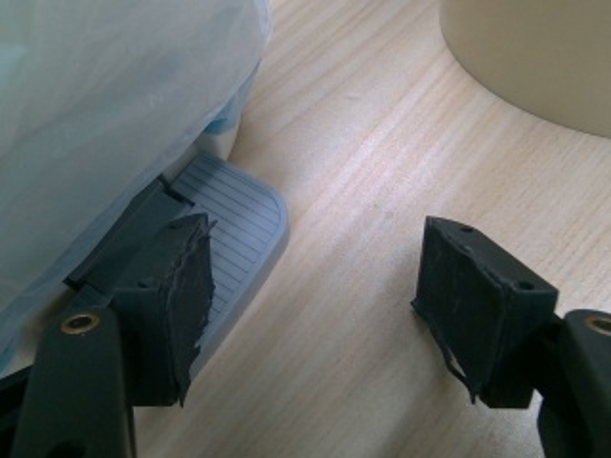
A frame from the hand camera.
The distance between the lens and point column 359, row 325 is 11 cm.
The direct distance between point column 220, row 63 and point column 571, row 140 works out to 10 cm.
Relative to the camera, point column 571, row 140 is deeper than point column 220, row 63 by 3 cm.
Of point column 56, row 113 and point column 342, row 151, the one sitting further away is point column 342, row 151.
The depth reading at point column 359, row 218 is 12 cm.
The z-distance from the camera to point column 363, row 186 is 13 cm.
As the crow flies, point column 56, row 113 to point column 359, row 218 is 8 cm.
